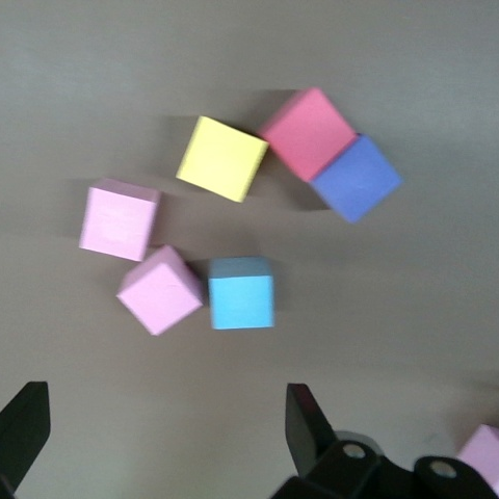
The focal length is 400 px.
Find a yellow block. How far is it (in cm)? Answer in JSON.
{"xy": [222, 158], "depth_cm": 37.0}
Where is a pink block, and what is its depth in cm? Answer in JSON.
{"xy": [308, 132], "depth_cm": 36.1}
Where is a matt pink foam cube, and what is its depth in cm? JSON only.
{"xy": [160, 291], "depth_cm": 41.6}
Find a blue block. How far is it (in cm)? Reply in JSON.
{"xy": [361, 177], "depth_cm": 37.4}
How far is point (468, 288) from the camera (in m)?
0.47
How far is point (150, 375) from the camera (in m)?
0.52
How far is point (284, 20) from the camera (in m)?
0.38
